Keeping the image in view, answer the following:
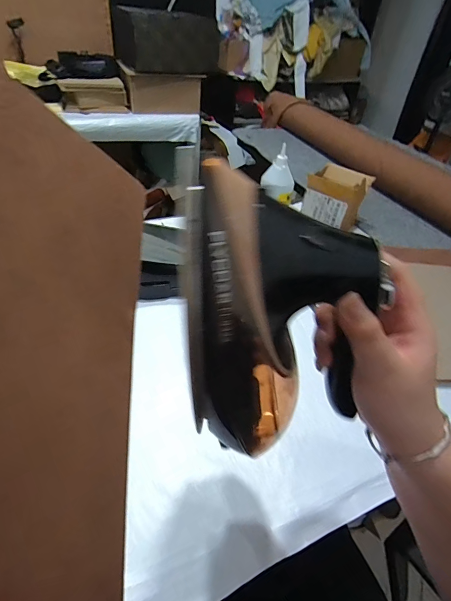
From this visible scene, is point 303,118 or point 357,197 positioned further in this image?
point 303,118

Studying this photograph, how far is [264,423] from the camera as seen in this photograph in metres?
0.268

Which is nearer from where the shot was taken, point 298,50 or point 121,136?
point 121,136

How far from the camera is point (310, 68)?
2189 millimetres

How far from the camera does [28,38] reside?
5.586ft

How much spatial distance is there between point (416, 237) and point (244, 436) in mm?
875

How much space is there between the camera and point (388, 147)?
1.092 m

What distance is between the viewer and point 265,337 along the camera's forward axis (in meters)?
0.227

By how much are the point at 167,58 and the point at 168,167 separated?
0.530m

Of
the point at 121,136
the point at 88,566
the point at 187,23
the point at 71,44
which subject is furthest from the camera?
the point at 71,44

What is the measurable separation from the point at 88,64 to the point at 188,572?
1.750 meters

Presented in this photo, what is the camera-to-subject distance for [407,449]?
0.262m

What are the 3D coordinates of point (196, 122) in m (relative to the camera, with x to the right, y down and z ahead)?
(-0.135, -0.830, 1.641)

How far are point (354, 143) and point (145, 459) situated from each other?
1.230 meters

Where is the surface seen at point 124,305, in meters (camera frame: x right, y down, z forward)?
(-0.075, 0.004, 0.263)

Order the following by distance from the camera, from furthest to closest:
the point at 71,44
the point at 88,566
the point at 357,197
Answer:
the point at 71,44 → the point at 357,197 → the point at 88,566

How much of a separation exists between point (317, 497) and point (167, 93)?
1.651m

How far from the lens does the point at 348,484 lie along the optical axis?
17.07 inches

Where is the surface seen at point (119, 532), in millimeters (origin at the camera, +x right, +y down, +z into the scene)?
(-73, 160, 243)

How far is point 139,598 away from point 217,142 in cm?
212.0

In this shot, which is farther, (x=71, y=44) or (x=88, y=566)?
(x=71, y=44)

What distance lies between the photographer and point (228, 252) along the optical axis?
0.651ft

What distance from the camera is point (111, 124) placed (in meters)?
1.511
